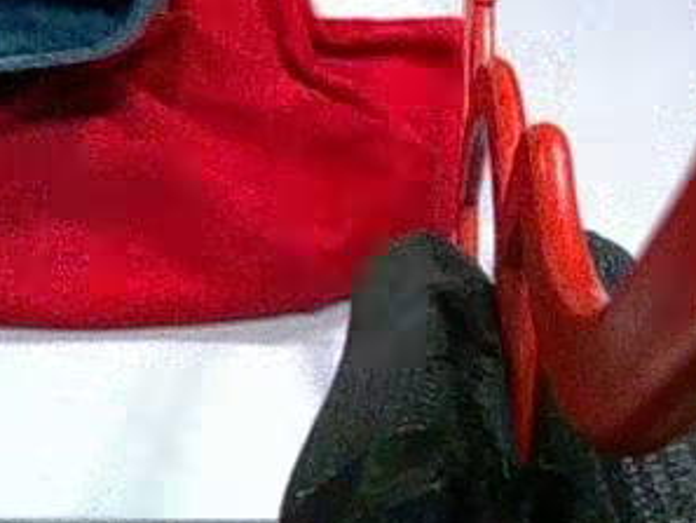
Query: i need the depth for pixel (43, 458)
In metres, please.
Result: Looks like 0.193 metres.
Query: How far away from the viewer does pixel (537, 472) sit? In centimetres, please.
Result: 6.4 centimetres.
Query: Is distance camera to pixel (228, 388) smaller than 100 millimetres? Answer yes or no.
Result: No.
